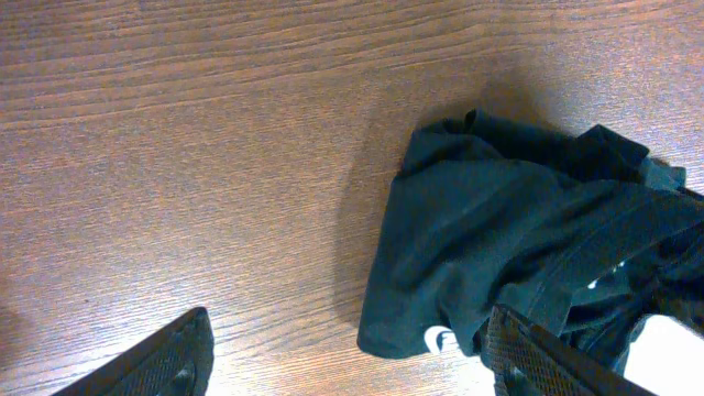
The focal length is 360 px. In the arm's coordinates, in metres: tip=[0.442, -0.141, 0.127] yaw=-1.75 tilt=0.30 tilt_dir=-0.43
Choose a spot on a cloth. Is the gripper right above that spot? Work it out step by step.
Cloth: at (534, 212)
Where the gripper would land: (335, 216)
Gap right in the image: about 0.098 m
Gap up in the image: about 0.014 m
Image right, in the arm's axes = (cos(yaw), sin(yaw)) = (cos(-1.75), sin(-1.75)) = (-0.178, -0.984)
Image up, in the arm's axes = (-sin(yaw), cos(yaw)) = (0.984, -0.178)
Move = gap right * image right + gap up * image up = 0.098 * (-0.178, -0.984) + 0.014 * (0.984, -0.178) = (-0.004, -0.099) m
Target = tip + move = (0.442, -0.141) + (-0.004, -0.099) = (0.438, -0.240) m
Length of the move = sqrt((-0.004)^2 + (-0.099)^2) = 0.099 m
Lined up (within 0.02 m)? 0.099 >= 0.02, so no
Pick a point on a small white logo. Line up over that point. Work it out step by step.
Small white logo: at (441, 340)
Where the gripper would land: (335, 216)
Gap right in the image: about 0.063 m
Gap up in the image: about -0.069 m
Image right, in the arm's axes = (cos(yaw), sin(yaw)) = (cos(-1.75), sin(-1.75)) = (-0.178, -0.984)
Image up, in the arm's axes = (-sin(yaw), cos(yaw)) = (0.984, -0.178)
Move = gap right * image right + gap up * image up = 0.063 * (-0.178, -0.984) + (-0.069) * (0.984, -0.178) = (-0.079, -0.050) m
Target = tip + move = (0.442, -0.141) + (-0.079, -0.050) = (0.363, -0.191) m
Length of the move = sqrt((-0.079)^2 + (-0.050)^2) = 0.093 m
Already lined up (within 0.02 m)? 0.093 >= 0.02, so no
